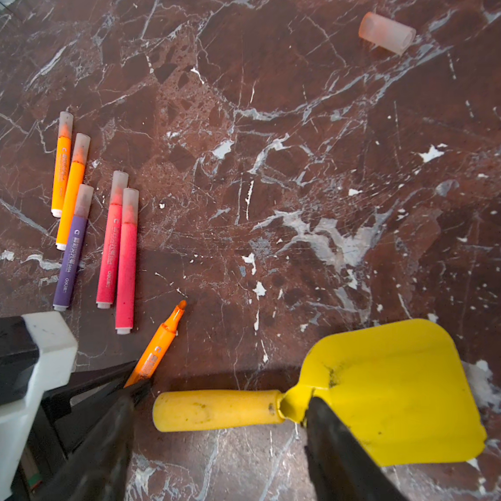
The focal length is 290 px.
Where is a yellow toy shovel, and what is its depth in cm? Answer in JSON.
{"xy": [389, 386], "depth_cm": 16.0}
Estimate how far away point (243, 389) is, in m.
0.218
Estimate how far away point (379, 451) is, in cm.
15.7
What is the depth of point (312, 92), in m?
0.238
